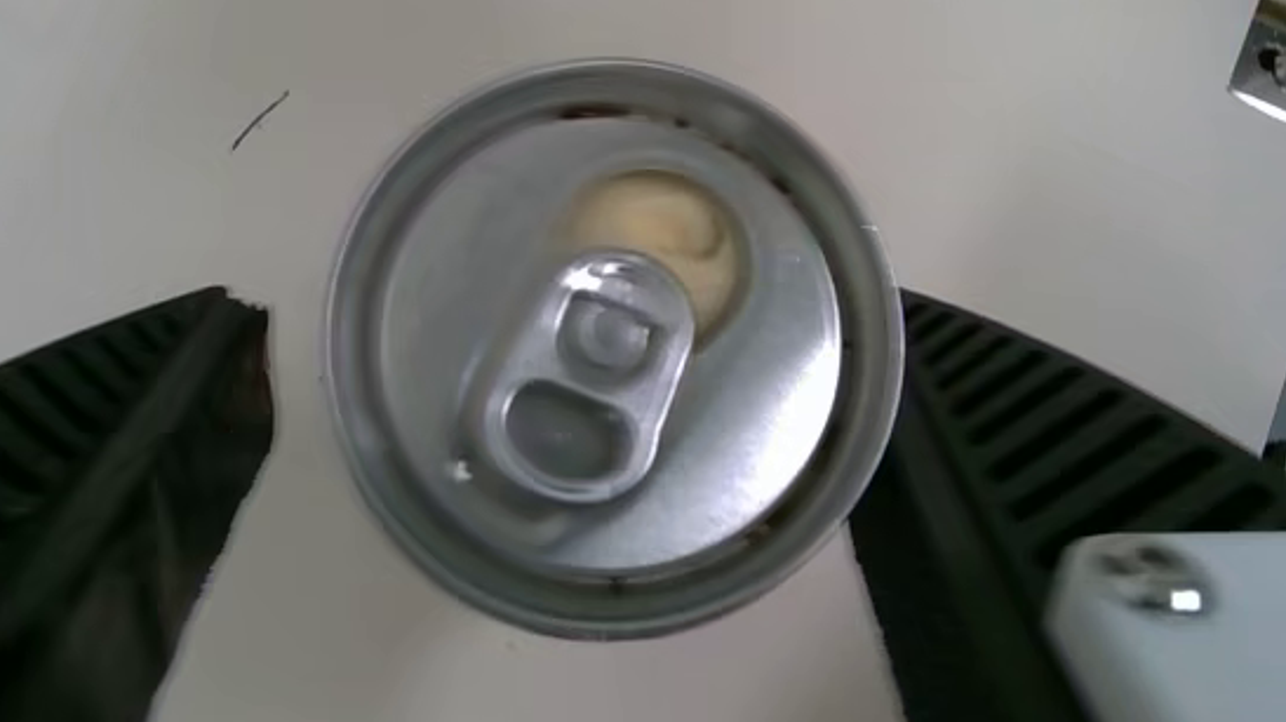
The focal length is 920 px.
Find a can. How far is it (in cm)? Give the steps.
Position in the image: (617, 304)
Endpoints: (419, 134), (800, 563)
Size in pixels = sqrt((800 - 419)**2 + (563 - 134)**2) = 574 px
Actual size ~ 6.0 cm
Distance from the camera = focal length * actual size / size in pixels = 920 * 6.0 / 574 = 9.6 cm
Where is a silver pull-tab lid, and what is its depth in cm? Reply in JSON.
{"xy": [579, 386], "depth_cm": 9.2}
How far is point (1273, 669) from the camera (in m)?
0.060
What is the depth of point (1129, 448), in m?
0.085
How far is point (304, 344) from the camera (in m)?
0.233
